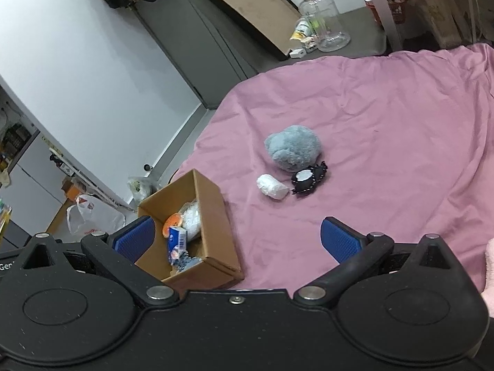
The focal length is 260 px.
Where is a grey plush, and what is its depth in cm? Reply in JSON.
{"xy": [295, 148], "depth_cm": 40.4}
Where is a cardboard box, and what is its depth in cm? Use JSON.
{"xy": [218, 269], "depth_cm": 32.3}
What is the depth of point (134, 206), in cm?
146.2
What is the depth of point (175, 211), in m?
0.50
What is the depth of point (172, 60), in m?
1.63
